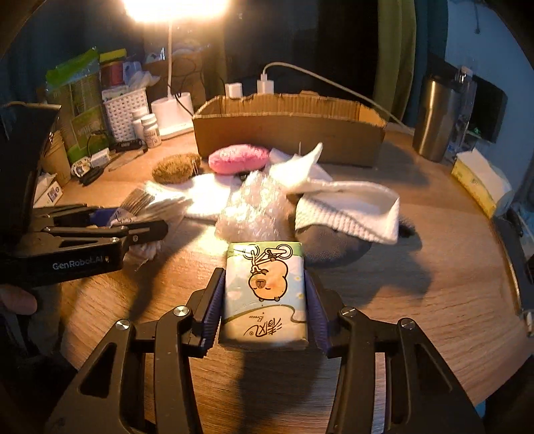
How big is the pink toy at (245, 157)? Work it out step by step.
Actual span ≈ 7.3 cm
Edges: (208, 164), (269, 153)
Span in pixels = √((269 − 208)² + (164 − 153)²) = 62 px
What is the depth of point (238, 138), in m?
0.254
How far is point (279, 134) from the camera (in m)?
0.239
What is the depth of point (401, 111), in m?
0.721
